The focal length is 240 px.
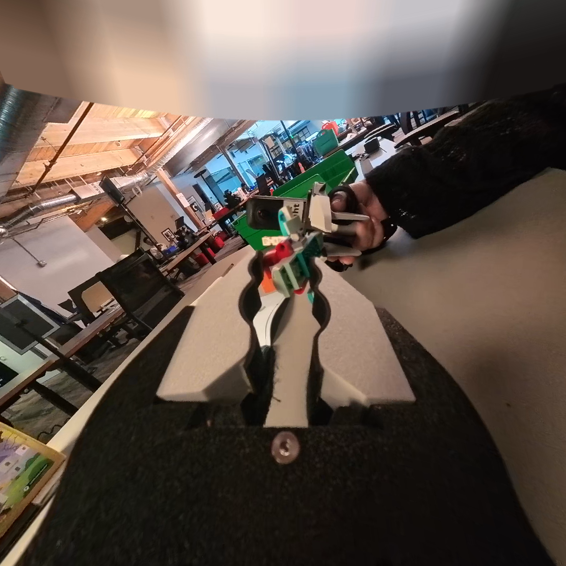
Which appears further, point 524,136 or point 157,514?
point 524,136

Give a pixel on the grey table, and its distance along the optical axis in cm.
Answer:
[459, 306], 17.9 cm

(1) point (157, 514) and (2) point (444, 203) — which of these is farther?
(2) point (444, 203)

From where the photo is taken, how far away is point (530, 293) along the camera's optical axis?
0.157 meters

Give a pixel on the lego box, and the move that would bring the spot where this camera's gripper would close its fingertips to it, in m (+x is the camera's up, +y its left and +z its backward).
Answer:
(21, 490), offset (-0.257, 0.306, -0.126)

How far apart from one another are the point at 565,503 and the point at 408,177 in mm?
281

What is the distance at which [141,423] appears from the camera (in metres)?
0.057

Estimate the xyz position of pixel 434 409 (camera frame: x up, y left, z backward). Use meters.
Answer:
(-0.032, -0.039, -0.061)

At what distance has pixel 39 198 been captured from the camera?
4698 mm

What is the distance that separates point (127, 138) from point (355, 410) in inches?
254.71

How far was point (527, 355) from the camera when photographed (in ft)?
0.430

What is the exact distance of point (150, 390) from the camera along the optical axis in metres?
0.064

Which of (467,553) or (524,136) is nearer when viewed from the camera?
(467,553)

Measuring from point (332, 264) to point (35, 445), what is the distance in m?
0.436

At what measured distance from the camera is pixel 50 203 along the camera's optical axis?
463.4cm

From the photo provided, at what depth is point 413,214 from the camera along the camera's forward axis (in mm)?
281

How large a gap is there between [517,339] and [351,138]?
3884 mm

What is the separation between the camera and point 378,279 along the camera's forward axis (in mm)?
261

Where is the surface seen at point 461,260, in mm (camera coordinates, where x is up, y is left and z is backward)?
(20, -163, -216)
